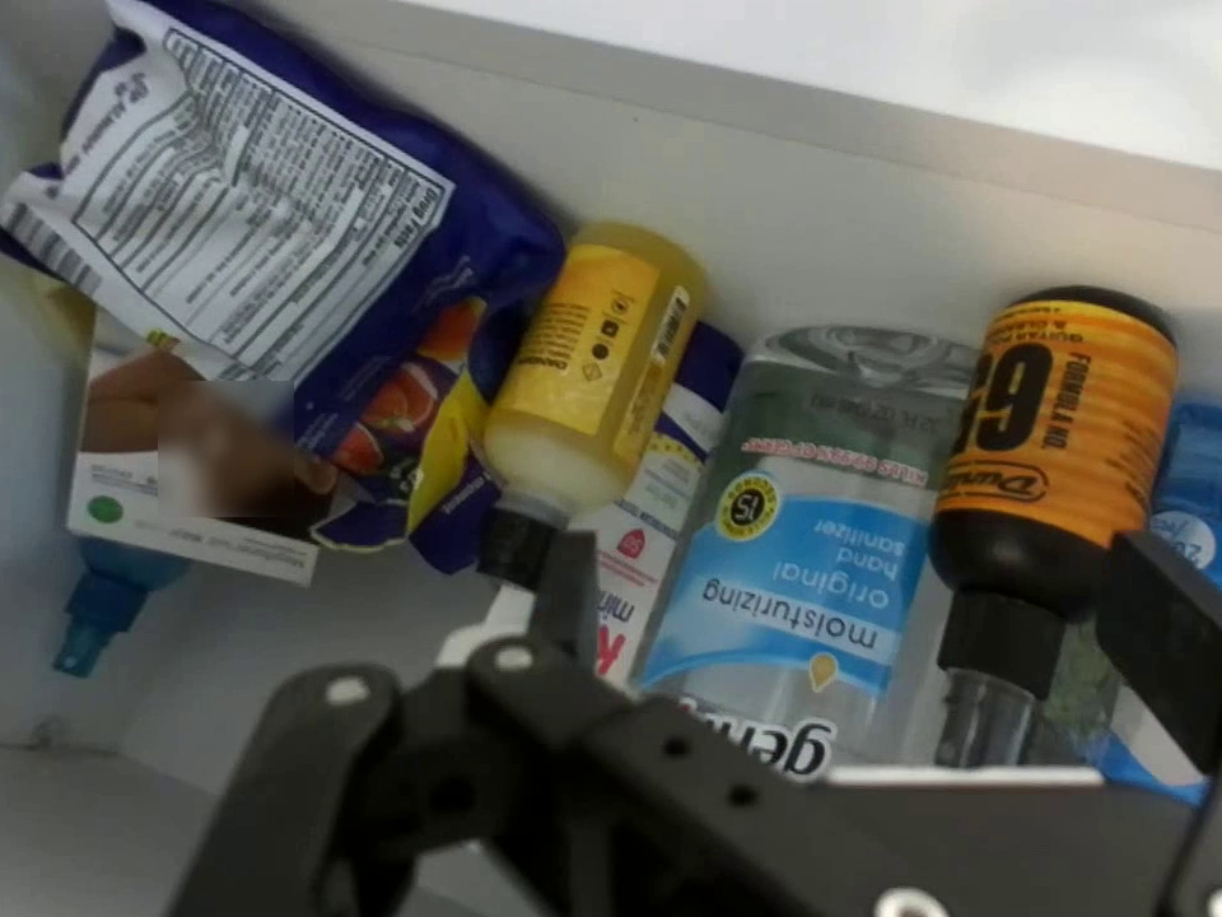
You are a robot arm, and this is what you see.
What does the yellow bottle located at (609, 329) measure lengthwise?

It's about 11.2 centimeters long.

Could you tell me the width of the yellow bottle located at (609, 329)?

roughly 4.5 centimeters

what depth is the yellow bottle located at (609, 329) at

27.0 centimeters or so.

